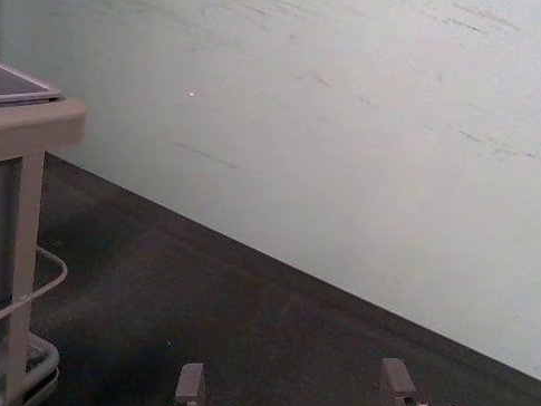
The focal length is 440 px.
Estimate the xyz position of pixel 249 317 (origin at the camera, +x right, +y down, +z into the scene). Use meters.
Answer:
(-0.017, 0.090, 0.344)

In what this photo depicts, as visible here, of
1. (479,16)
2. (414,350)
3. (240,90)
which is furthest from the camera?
(240,90)

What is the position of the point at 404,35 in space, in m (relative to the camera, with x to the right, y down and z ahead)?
(0.183, -0.230, 0.607)

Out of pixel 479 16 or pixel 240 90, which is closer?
pixel 479 16

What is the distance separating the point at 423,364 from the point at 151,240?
0.26 metres

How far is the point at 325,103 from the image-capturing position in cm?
66.7

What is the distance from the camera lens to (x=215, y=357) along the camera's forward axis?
297 millimetres

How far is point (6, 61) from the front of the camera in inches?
31.78

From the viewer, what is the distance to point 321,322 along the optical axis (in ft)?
1.20

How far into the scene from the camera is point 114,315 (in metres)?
0.30

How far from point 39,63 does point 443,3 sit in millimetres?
676

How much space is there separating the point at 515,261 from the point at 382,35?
38.7cm

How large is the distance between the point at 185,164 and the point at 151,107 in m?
0.11

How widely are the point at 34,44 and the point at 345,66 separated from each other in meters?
0.56

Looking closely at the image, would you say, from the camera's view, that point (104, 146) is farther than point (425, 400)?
Yes

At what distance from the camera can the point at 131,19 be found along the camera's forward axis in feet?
2.33

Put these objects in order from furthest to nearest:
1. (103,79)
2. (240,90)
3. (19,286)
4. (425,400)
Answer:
(103,79), (240,90), (425,400), (19,286)

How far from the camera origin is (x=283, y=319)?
355 millimetres

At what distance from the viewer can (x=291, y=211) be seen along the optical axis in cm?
73.9

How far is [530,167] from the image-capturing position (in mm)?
613

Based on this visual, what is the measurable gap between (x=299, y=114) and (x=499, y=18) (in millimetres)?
291

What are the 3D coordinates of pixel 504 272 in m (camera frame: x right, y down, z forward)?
(0.356, 0.106, 0.668)
